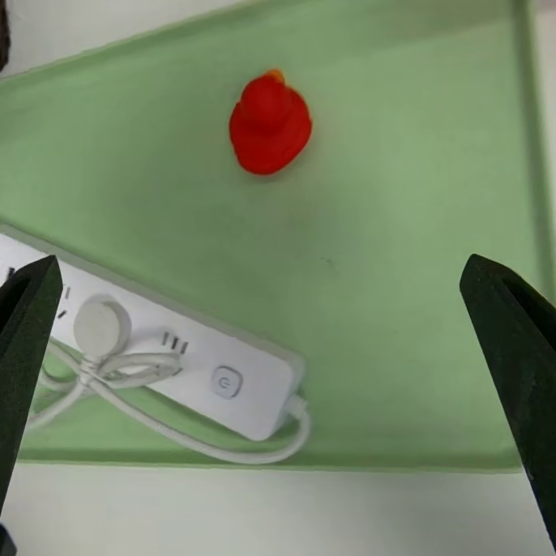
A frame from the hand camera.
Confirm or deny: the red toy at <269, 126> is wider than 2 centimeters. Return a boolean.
true
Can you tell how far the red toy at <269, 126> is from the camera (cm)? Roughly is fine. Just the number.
27
